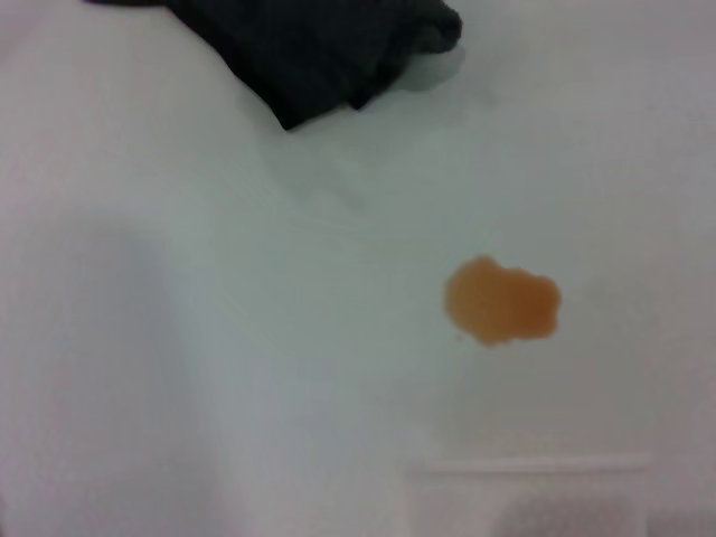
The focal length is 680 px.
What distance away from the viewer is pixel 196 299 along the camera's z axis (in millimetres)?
240

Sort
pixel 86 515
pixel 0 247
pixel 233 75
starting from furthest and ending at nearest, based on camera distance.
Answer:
pixel 233 75, pixel 0 247, pixel 86 515

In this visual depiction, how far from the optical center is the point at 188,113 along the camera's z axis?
10.60 inches

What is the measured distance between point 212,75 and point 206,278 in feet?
0.29

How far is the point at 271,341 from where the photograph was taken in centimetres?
23.4

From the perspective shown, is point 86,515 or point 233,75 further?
point 233,75

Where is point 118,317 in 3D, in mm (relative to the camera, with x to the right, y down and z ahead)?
(-86, 16, 238)

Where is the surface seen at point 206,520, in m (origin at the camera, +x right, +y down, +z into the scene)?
(-0.050, 0.078, 0.214)

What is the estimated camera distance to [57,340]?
234 mm

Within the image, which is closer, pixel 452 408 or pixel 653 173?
pixel 452 408

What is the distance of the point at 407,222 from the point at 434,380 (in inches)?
2.37

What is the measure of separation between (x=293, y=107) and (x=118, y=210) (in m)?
0.08

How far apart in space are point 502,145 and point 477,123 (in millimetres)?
14

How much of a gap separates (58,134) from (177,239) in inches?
2.64

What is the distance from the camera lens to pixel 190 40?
28.3cm

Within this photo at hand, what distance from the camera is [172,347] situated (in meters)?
0.23

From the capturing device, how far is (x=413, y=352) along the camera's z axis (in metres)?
0.23

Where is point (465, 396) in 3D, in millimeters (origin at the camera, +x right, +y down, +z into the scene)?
(34, 42, 228)

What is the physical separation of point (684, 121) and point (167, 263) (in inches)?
8.28

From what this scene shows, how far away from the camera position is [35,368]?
23.1cm

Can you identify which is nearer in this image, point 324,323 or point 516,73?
point 324,323

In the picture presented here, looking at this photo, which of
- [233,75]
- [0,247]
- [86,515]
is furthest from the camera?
[233,75]

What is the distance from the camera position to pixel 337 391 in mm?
228
